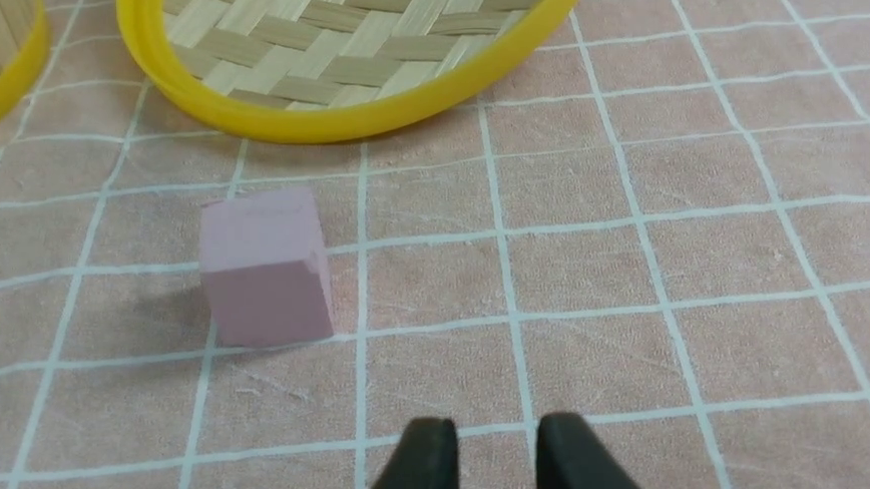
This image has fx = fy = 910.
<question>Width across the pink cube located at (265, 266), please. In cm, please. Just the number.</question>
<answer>3.6</answer>
